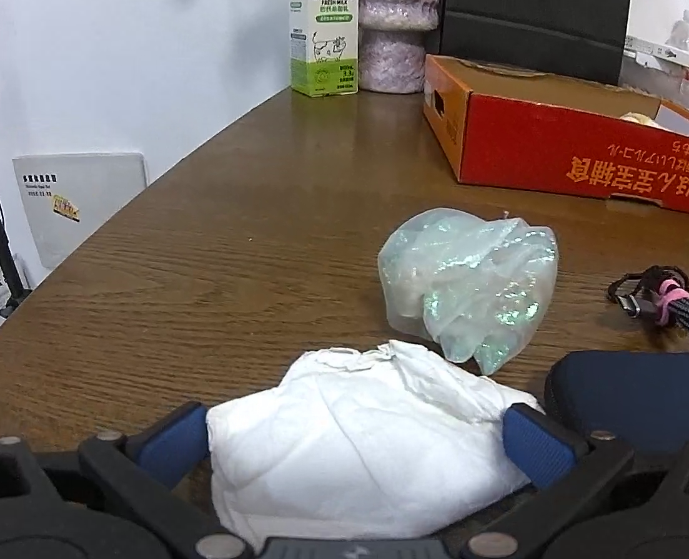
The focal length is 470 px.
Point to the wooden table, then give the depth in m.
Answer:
[211, 256], 0.254 m

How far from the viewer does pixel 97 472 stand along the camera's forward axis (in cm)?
7.6

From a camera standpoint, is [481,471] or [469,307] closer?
[481,471]

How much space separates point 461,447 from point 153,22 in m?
0.87

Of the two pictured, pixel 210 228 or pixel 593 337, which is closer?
pixel 593 337

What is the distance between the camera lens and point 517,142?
31.5 centimetres

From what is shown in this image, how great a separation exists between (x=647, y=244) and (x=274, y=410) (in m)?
0.28

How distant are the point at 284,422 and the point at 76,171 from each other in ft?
3.33

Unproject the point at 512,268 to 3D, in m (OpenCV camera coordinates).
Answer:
(0.058, -0.004, 0.155)

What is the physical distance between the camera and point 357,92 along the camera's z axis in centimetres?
60.8

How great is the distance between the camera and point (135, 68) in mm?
769

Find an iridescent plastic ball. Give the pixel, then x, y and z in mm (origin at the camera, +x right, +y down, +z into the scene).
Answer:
(470, 287), at (43, 2, 155)

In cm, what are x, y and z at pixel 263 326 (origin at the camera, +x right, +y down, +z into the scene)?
(-3.6, 2.1, 20.4)

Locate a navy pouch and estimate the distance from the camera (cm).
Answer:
[686, 412], 12.2 cm

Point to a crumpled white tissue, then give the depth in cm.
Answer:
(361, 443), 13.0 cm

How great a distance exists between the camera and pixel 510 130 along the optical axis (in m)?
0.31

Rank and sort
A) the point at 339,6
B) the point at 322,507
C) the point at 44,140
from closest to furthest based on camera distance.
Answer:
the point at 322,507 → the point at 339,6 → the point at 44,140

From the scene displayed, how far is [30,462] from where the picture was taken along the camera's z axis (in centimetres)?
7.2

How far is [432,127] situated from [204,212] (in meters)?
0.26

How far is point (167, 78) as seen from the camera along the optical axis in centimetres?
77.2

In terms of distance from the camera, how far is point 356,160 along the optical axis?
14.99 inches

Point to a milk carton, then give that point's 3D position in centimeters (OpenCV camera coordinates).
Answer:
[325,15], at (-2.7, -33.7, 52.7)
